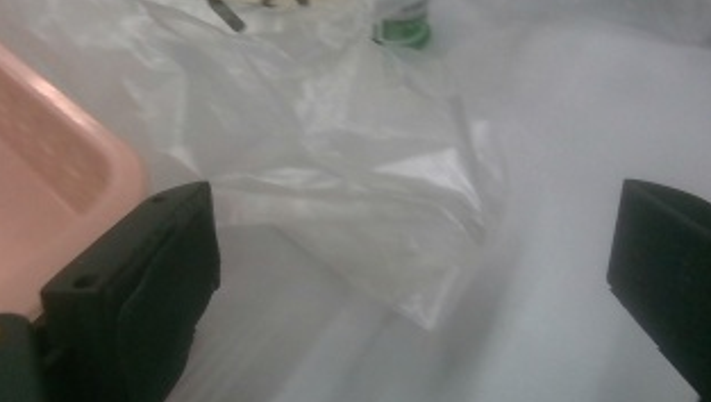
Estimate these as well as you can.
How much farther than the point at [525, 400] is the bag @ [339, 130] from the camera?
A. 7 cm
B. 11 cm

A

Camera-to-point at [157, 71] range?
A. 51 cm
B. 111 cm
C. 24 cm

C

Camera distance of the point at [344, 207]?
A. 42 cm
B. 20 cm
C. 87 cm
D. 10 cm

B

